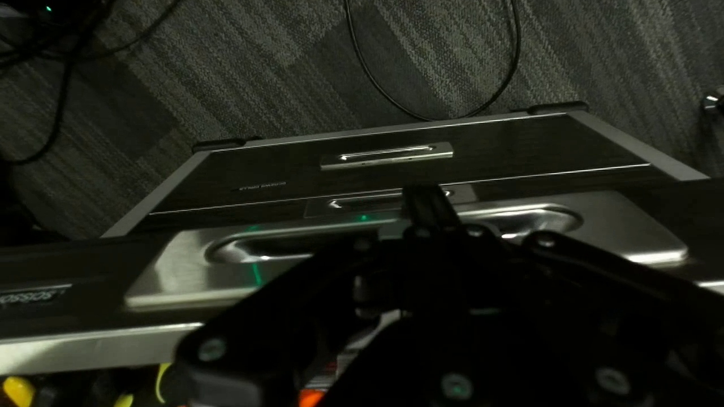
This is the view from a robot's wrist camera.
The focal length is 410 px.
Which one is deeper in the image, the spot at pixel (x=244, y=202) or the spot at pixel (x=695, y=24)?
spot at pixel (x=695, y=24)
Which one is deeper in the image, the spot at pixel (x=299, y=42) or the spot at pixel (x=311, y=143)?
spot at pixel (x=299, y=42)
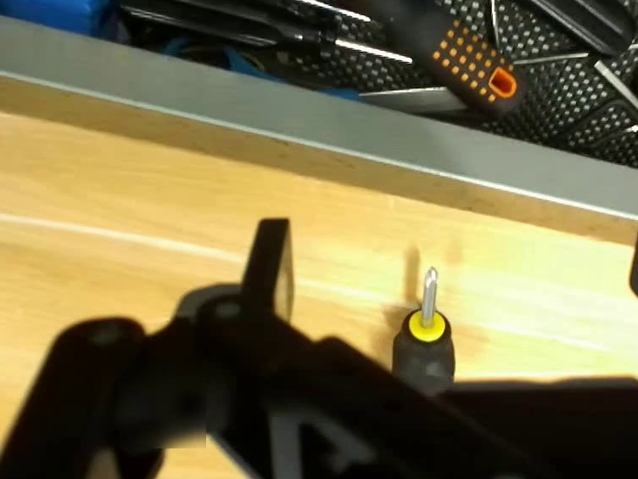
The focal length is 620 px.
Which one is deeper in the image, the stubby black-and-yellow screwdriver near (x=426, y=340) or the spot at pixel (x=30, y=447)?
stubby black-and-yellow screwdriver near (x=426, y=340)
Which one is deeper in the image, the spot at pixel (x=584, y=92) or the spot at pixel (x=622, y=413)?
spot at pixel (x=584, y=92)
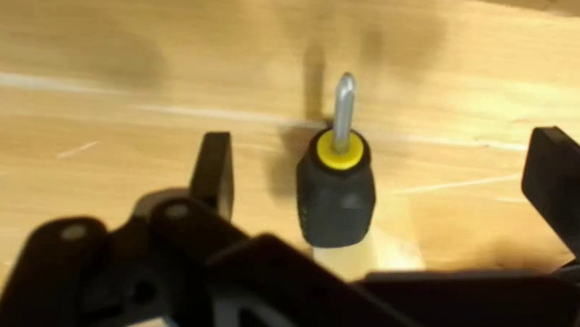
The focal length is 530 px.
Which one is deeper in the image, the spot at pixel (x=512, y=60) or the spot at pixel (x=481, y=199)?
spot at pixel (x=481, y=199)
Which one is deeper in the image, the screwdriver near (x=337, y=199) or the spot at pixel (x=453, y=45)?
screwdriver near (x=337, y=199)
